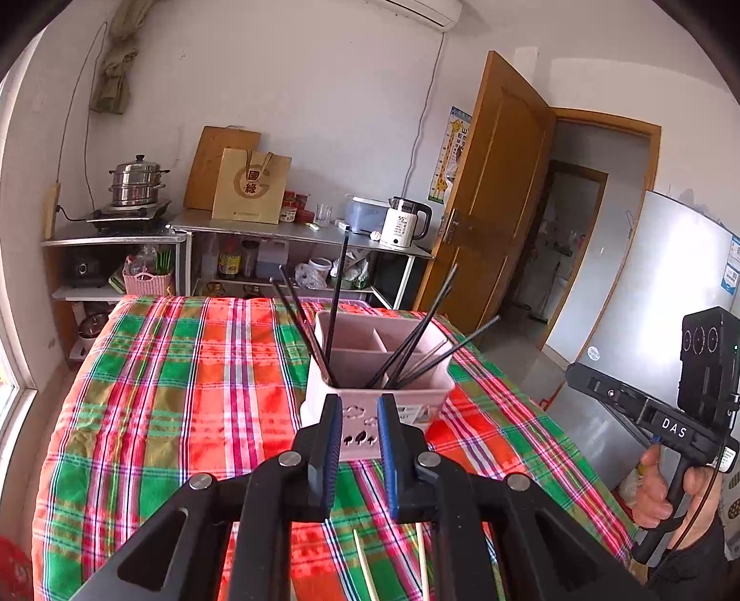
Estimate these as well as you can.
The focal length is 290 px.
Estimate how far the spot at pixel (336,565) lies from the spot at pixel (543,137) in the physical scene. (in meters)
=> approx 2.193 m
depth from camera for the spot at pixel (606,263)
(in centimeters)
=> 209.7 cm from the camera.
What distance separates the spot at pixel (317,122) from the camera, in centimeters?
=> Maybe 135.1 cm.
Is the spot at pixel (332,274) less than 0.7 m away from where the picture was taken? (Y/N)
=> N.
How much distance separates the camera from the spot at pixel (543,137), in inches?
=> 57.7 in, roughly.
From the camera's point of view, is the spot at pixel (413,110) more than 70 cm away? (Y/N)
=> Y.
